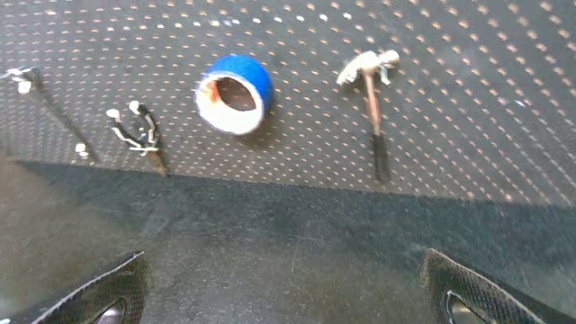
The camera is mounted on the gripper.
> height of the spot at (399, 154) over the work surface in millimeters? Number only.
92
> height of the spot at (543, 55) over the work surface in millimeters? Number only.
237
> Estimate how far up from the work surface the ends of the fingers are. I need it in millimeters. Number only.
327
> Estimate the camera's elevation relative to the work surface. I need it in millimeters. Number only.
421
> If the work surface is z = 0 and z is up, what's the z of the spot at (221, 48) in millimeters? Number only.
251
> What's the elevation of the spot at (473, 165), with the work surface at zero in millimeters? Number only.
79
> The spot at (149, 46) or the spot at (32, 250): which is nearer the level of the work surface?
spot at (32, 250)
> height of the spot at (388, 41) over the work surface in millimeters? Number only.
255
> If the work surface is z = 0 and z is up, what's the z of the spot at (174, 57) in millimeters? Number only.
241
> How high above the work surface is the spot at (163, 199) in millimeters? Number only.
0
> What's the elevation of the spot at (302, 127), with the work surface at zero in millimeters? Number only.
132
